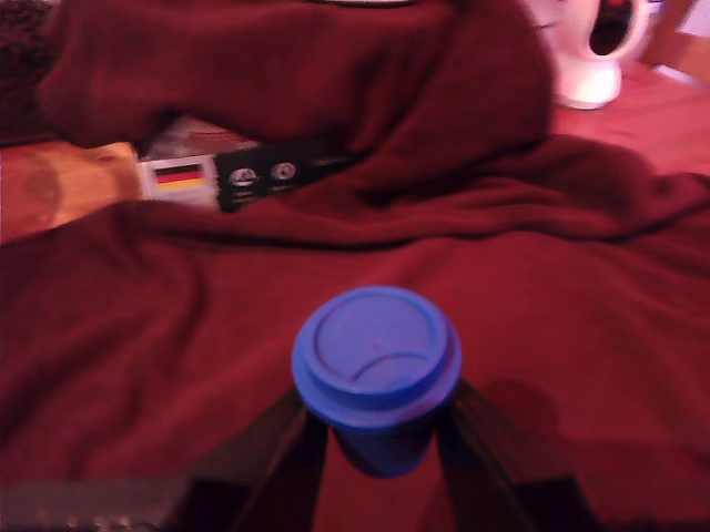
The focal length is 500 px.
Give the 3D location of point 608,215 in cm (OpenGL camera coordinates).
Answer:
(17.2, 3.8, -34.7)

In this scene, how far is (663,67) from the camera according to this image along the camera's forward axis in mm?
725

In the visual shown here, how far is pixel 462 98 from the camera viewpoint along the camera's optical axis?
309 millimetres

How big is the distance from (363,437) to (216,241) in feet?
0.76

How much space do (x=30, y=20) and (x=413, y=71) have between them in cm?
27.6

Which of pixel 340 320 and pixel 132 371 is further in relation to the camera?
pixel 132 371

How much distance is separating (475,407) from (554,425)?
0.16 meters

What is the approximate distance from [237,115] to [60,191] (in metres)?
0.16

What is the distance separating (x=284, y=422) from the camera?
96 millimetres

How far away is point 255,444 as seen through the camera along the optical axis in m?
0.09

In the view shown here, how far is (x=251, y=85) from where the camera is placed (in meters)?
0.26

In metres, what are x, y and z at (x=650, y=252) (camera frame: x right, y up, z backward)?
(0.198, 0.012, -0.342)

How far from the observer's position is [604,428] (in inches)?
9.46

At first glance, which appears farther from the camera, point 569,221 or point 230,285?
point 569,221

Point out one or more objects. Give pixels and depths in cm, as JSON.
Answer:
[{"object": "German-flag sticker", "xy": [180, 175], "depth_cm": 29.4}]

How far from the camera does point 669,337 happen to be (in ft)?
0.94

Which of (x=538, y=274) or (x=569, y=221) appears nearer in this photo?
(x=538, y=274)

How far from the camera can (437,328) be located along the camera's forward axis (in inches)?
3.74
